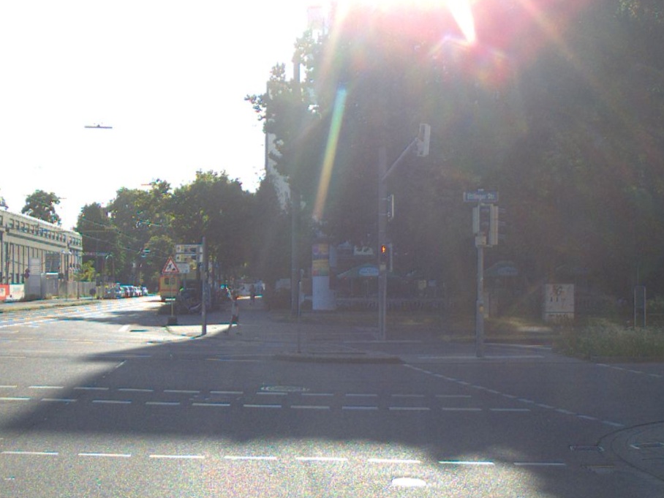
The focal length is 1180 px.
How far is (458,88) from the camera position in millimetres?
47317

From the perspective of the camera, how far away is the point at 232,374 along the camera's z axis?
69.7 ft

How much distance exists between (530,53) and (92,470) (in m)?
37.5

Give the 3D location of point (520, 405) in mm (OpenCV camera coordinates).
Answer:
(2653, 2109, 16713)

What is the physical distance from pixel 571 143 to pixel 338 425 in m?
29.6

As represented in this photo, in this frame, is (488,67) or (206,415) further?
(488,67)

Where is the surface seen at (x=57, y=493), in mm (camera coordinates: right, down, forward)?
(-2099, 1784, 8916)

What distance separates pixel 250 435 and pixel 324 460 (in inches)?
83.1

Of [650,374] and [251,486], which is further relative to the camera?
[650,374]

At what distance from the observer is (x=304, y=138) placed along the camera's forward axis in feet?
157

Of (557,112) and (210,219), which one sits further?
(210,219)

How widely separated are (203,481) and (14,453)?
2.31m

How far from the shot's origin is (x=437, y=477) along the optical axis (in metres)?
10.3

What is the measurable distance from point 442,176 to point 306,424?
3114 centimetres

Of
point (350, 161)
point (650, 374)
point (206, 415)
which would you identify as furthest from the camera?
point (350, 161)

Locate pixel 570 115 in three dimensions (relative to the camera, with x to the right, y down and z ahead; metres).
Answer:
(8.58, -4.57, 43.12)

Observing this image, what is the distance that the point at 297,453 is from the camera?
38.0ft

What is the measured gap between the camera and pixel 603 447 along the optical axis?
12490mm

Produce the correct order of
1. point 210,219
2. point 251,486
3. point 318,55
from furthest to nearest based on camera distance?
point 210,219
point 318,55
point 251,486

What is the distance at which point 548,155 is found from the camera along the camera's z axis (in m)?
42.6

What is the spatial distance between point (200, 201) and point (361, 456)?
6629cm

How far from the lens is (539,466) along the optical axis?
36.5ft

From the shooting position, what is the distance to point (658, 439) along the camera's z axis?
13.0 m
